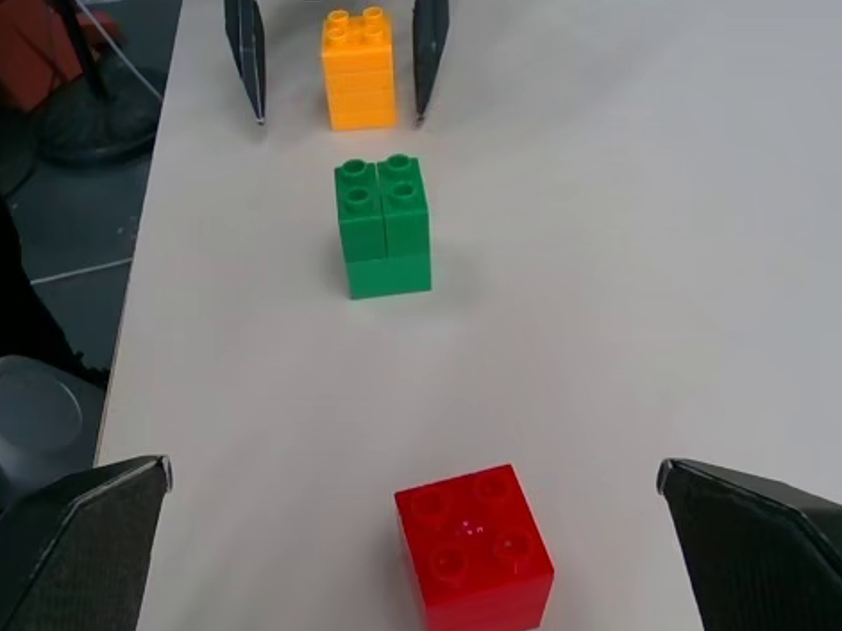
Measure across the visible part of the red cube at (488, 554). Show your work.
Actual size ≈ 3.0 cm
Endpoints: (411, 574), (541, 541)
Apparent size = √((541 − 411)² + (574 − 541)²) = 134 px
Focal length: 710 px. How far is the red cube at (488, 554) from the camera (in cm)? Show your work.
Depth = focal length × actual size / apparent size = 710 × 3.0 / 134 = 15.9 cm
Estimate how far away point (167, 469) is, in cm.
10.3
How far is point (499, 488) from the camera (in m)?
0.167
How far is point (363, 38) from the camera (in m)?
0.296
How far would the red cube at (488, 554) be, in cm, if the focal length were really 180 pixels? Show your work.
Depth = focal length × actual size / apparent size = 180 × 3.0 / 134 = 4.0 cm
